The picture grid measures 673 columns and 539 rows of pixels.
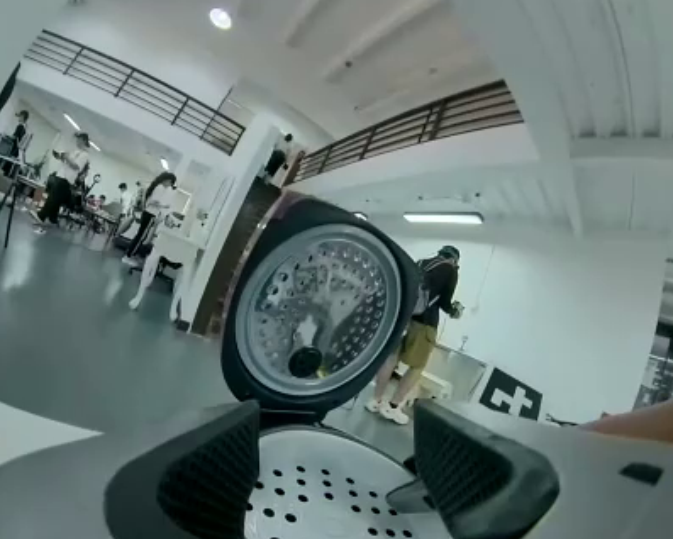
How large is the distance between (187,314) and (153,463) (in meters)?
2.429

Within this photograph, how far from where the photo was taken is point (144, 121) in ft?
13.423

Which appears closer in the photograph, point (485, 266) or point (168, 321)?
point (168, 321)

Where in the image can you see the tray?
(333, 521)

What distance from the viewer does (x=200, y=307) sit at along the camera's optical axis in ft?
6.843

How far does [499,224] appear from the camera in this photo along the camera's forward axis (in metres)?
3.004

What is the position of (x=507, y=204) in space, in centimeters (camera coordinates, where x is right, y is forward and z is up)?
(206.7, 271.3, 80.7)

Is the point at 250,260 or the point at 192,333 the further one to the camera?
the point at 192,333

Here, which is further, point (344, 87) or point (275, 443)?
point (344, 87)

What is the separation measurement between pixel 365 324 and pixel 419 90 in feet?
19.770

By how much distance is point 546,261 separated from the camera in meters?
2.386

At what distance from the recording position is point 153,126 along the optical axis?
166.15 inches

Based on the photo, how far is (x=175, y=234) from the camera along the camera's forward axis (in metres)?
2.114

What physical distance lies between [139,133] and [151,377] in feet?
17.161

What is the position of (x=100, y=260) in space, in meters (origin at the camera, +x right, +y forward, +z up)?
(-3.179, 2.737, 0.156)

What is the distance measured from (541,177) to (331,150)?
420.7cm

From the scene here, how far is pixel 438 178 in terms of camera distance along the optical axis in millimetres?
2681

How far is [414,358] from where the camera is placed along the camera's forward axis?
1.954 metres
